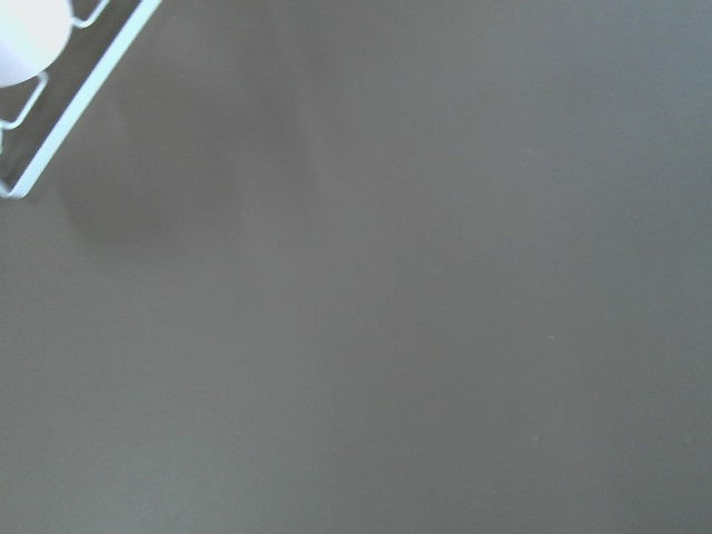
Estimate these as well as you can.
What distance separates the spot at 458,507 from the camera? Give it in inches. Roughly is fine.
13
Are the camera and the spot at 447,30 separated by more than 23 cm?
yes
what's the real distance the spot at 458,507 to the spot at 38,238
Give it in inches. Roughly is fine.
13
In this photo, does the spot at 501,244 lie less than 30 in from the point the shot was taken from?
yes
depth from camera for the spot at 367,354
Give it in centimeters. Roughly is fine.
33
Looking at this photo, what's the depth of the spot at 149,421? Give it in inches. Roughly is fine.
13
